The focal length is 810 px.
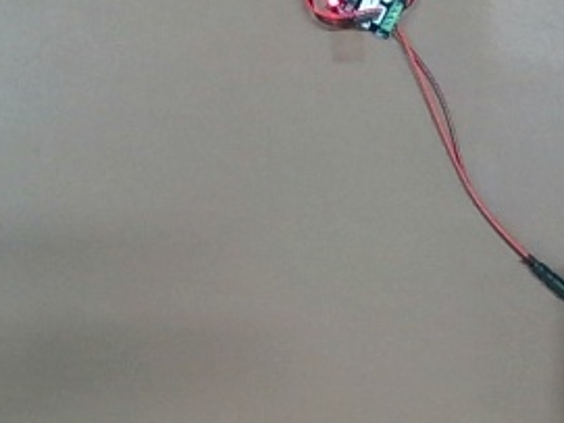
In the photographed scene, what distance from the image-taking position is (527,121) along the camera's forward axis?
0.566 meters

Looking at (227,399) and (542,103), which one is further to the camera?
(227,399)

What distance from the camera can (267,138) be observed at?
583 mm

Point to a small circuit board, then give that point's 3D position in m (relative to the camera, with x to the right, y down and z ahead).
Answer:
(365,3), at (0.058, -0.144, 0.554)

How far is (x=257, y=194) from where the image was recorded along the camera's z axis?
1.930ft

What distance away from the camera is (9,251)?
0.607 meters

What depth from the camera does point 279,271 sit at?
59.4 centimetres

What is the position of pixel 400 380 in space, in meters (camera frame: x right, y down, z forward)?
(0.089, 0.125, 0.596)

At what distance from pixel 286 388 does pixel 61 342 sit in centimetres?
17.0

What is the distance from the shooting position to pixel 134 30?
58.0 centimetres

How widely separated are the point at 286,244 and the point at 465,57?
0.186 meters

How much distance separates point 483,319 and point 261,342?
165 mm

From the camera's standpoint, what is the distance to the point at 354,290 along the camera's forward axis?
0.591 metres

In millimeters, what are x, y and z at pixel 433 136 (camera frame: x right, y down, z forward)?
(109, -54, 573)

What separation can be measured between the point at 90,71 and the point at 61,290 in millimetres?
161

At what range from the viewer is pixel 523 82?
0.562 metres

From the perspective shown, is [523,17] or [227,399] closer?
[523,17]
